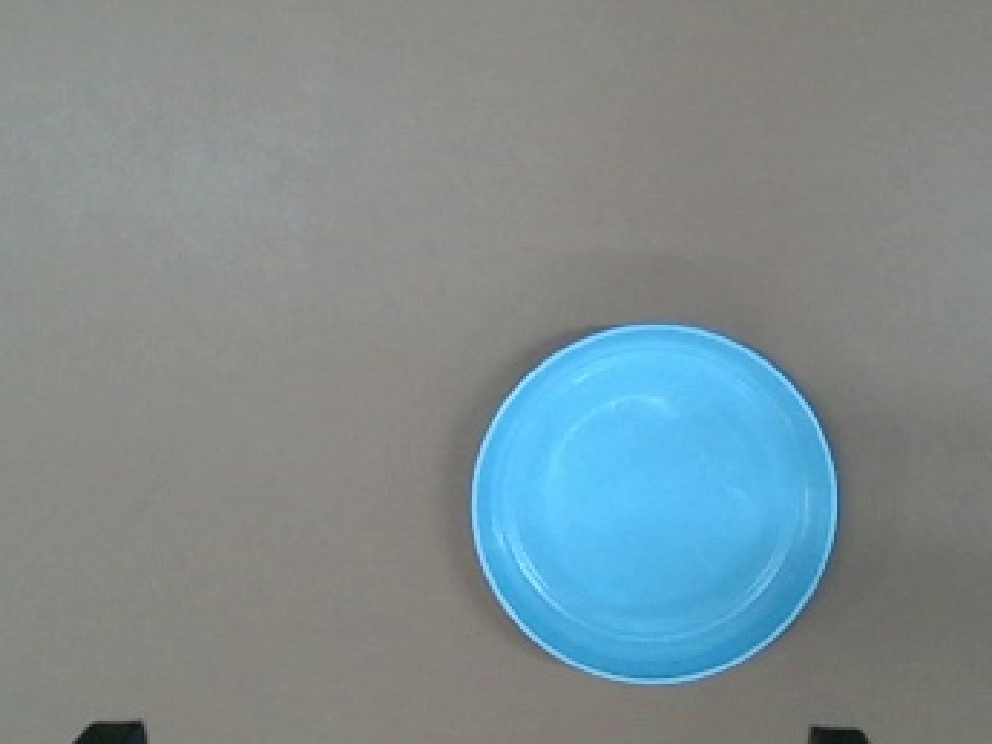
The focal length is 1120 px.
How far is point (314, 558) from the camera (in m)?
0.64
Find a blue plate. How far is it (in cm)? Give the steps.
Position in the image: (657, 481)
Edges: (472, 504), (838, 504)
Size in pixels = 838 - 472 = 366 px
Actual size ≈ 20.0 cm
Depth = focal length × actual size / size in pixels = 1120 × 20.0 / 366 = 61.2 cm
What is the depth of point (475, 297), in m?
0.62
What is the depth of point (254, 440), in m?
0.63
